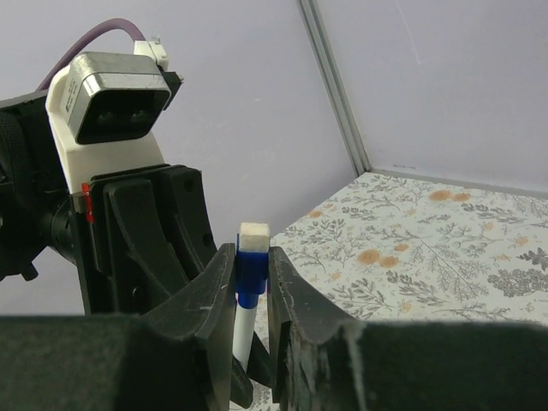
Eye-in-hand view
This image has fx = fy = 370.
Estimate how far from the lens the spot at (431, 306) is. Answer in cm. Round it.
Roughly 50 centimetres.

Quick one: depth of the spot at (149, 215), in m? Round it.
Roughly 0.18 metres.

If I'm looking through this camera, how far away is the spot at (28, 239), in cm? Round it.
Roughly 26 centimetres.

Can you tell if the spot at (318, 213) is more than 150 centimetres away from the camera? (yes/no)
No.

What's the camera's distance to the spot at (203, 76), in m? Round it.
Roughly 0.74 metres.

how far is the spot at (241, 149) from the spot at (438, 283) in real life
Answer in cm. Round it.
Roughly 47 centimetres.

